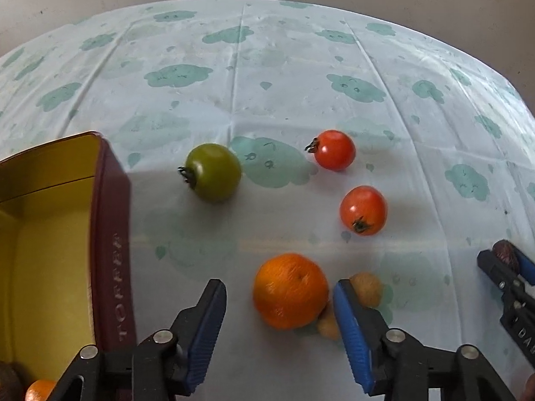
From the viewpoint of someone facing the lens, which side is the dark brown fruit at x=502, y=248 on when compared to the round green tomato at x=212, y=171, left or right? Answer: left
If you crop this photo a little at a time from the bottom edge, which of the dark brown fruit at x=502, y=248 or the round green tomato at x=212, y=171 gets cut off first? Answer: the dark brown fruit
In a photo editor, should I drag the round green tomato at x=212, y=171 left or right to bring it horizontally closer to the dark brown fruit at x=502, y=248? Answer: right
